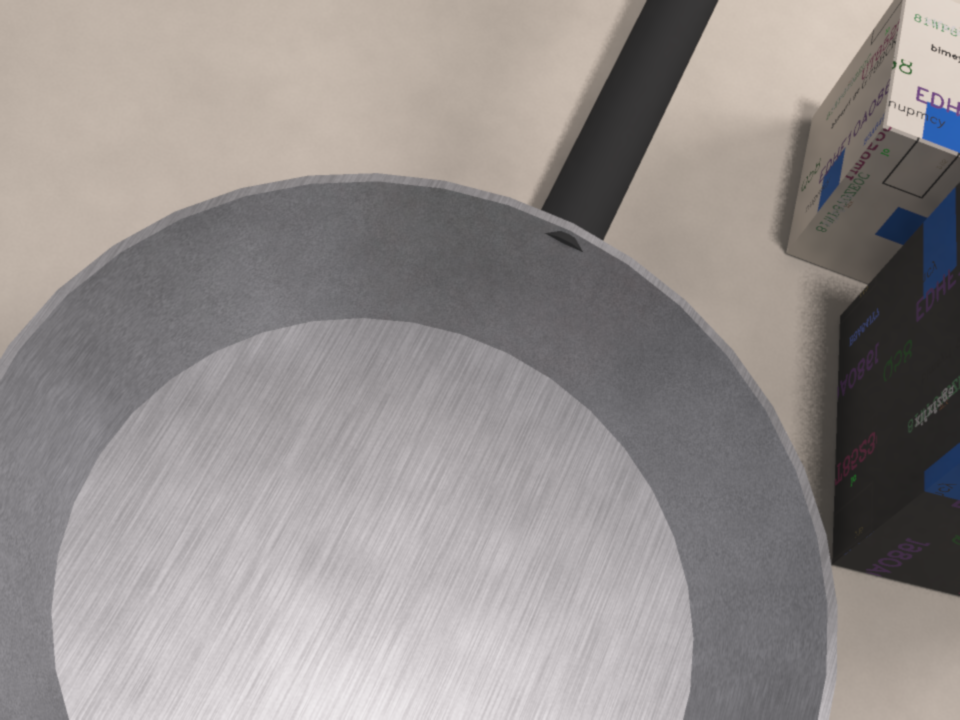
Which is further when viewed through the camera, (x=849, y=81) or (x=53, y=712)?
(x=849, y=81)

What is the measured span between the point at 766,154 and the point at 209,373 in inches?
8.98

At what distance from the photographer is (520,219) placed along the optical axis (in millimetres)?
440

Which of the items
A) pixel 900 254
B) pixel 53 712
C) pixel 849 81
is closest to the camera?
pixel 53 712

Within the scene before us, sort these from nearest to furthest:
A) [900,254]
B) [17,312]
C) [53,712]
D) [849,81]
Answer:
[53,712], [17,312], [900,254], [849,81]

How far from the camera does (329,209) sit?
1.416ft

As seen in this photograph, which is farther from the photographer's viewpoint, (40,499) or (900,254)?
(900,254)

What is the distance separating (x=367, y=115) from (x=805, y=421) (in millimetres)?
183

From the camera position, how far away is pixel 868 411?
458 mm

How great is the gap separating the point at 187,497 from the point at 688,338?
0.513 feet

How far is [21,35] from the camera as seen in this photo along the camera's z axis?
48.1 centimetres

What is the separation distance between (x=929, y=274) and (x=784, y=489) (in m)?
0.083

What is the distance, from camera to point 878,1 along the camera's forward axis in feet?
1.928

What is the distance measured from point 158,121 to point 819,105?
0.820 feet

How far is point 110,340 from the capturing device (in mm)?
407

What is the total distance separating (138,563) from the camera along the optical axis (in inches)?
15.79

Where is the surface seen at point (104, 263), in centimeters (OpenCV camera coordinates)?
(-10.4, -2.7, 39.7)

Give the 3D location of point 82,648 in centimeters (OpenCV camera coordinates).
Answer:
(-10.7, 7.8, 38.6)

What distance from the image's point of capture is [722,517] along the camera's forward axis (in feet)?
1.418

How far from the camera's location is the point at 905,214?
47.9 centimetres

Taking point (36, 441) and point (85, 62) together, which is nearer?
point (36, 441)

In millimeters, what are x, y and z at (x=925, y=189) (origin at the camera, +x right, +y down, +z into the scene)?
(145, -56, 467)

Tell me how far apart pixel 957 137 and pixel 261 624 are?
0.860ft
